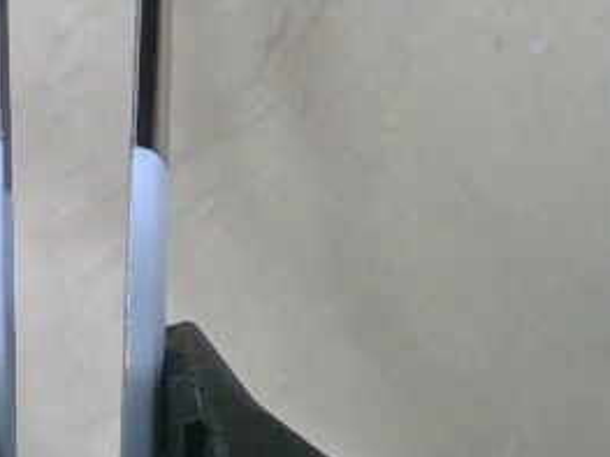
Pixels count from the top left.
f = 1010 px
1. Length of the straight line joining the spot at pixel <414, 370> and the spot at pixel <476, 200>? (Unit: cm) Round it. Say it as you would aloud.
four centimetres
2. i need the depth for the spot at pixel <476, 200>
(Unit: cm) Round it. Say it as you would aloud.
twenty-four centimetres
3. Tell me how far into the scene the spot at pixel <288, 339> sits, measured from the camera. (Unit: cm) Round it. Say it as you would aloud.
twenty-four centimetres
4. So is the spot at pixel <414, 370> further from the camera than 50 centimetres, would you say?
no
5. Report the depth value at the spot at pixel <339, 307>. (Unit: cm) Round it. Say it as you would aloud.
twenty-four centimetres
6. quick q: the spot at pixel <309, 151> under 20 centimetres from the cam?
no
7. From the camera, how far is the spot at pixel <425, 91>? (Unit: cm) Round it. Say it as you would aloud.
twenty-four centimetres
